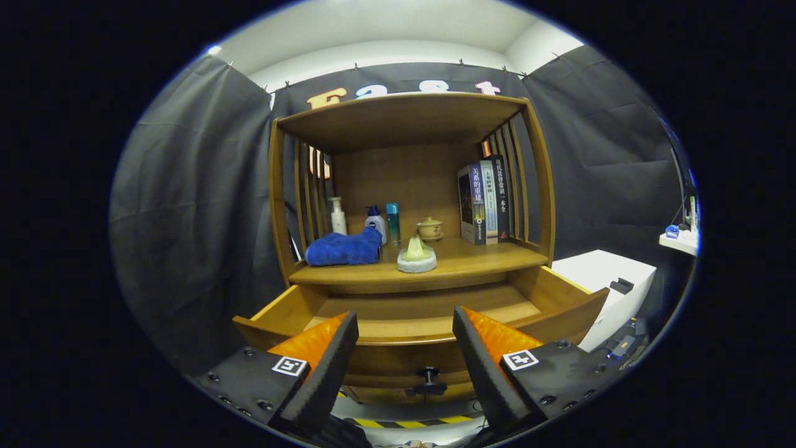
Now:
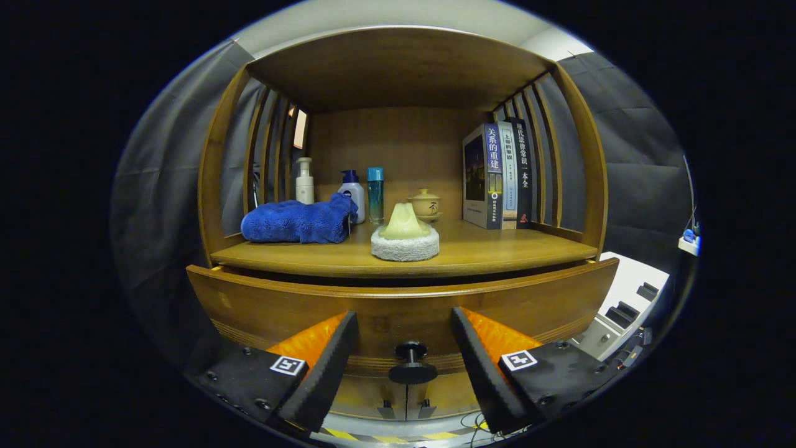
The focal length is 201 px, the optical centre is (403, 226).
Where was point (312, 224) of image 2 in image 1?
[358, 253]
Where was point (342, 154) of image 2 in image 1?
[362, 188]
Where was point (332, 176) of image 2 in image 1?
[356, 207]
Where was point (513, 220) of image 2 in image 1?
[495, 237]
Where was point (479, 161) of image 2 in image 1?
[467, 194]
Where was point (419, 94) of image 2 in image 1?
[419, 137]
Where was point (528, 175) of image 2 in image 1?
[505, 202]
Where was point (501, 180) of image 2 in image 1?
[484, 209]
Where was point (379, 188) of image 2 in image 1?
[396, 218]
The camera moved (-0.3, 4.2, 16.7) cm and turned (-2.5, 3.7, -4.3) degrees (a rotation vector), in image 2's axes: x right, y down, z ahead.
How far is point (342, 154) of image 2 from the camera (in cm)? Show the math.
Match in image 1: (362, 188)
Lens distortion: too large to triangulate
Estimated depth ≈ 52.3 cm
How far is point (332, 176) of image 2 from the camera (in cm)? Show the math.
Match in image 1: (356, 207)
Lens distortion: too large to triangulate
Estimated depth ≈ 53.6 cm
